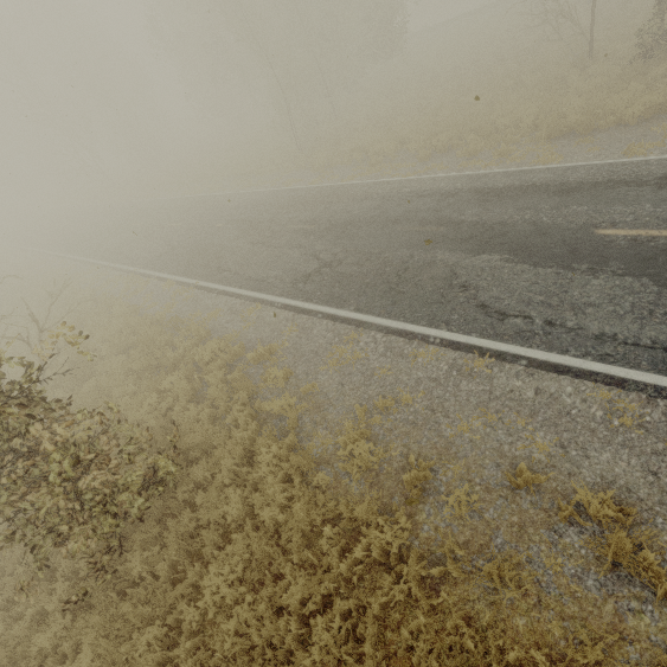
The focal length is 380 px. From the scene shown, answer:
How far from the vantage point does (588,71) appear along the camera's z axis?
1535cm

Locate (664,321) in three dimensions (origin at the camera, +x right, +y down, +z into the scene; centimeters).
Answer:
(528, -18, 609)

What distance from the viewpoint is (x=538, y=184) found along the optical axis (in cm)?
1057

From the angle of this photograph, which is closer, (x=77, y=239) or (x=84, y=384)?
(x=84, y=384)

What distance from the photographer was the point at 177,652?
16.5 ft

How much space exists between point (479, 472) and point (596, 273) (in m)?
4.64

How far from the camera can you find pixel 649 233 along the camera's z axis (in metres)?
7.57

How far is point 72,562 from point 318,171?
690 inches

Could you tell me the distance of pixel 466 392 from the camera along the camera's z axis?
6661mm

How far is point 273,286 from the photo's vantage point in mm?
11709

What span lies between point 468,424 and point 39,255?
1344 inches

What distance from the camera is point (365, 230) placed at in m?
12.1

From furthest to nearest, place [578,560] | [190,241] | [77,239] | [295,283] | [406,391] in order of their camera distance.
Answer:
1. [77,239]
2. [190,241]
3. [295,283]
4. [406,391]
5. [578,560]

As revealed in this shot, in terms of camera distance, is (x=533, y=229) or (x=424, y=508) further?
(x=533, y=229)

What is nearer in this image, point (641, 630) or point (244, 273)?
point (641, 630)

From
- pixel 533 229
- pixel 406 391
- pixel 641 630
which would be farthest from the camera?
pixel 533 229

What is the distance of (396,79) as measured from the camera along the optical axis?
27.0 metres

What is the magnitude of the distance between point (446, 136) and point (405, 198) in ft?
17.2

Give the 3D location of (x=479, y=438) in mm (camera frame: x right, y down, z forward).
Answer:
(2281, 1663, 5895)

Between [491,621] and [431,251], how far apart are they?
25.6ft
